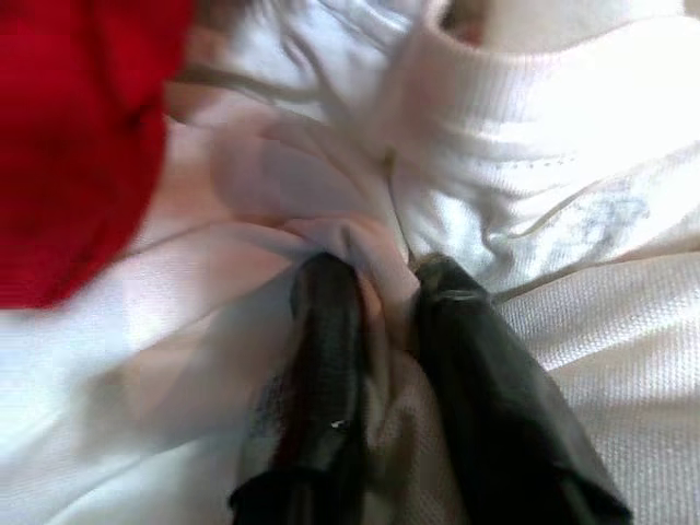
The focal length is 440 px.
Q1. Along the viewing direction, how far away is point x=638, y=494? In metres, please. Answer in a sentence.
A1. The z-distance from the camera to point x=638, y=494 is 0.07 metres.

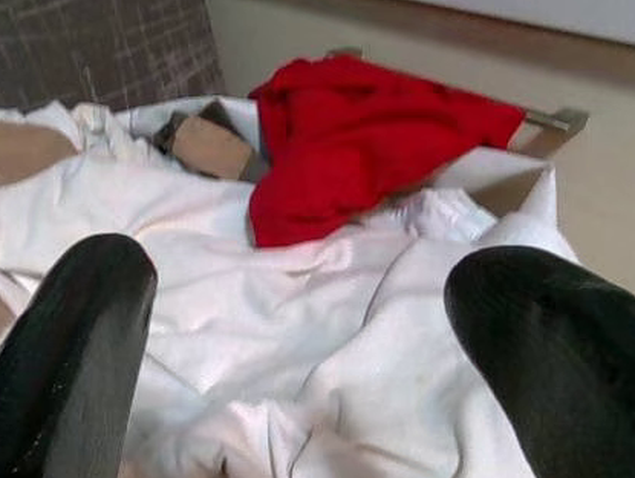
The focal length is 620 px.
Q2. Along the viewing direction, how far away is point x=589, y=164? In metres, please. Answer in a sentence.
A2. The z-distance from the camera to point x=589, y=164 is 0.38 metres.

